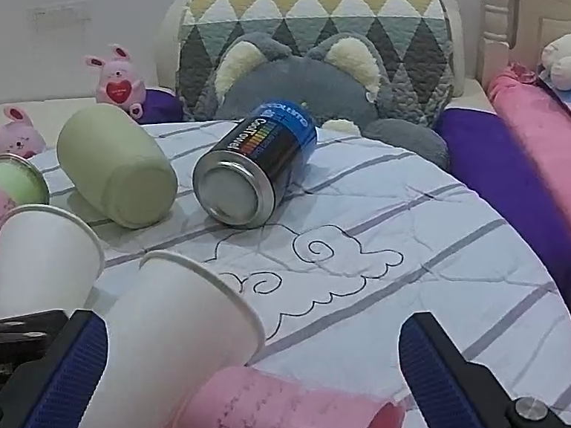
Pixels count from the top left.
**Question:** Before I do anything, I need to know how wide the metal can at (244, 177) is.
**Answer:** 6 centimeters.

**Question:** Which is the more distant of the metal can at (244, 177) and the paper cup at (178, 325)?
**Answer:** The metal can.

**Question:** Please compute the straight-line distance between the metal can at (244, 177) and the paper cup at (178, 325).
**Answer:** 15 centimeters.

